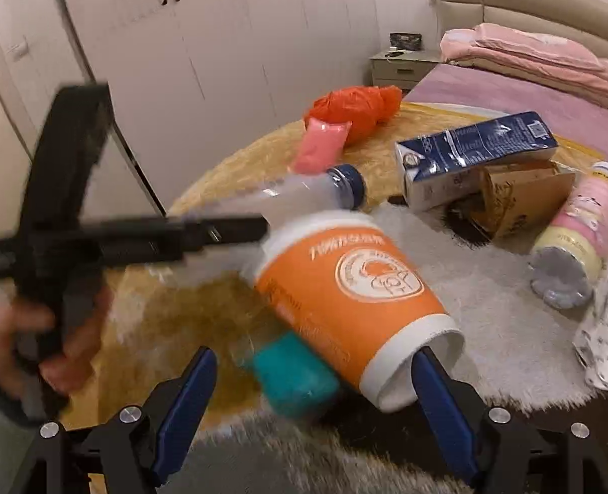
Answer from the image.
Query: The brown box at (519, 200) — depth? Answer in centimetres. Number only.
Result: 16.9
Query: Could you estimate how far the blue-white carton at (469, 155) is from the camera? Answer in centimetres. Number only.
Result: 19.4
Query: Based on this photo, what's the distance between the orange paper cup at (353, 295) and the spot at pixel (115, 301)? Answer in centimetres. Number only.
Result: 25.1
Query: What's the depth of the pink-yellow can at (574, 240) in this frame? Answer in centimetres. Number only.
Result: 13.0
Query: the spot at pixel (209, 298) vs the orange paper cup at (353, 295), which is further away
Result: spot at pixel (209, 298)
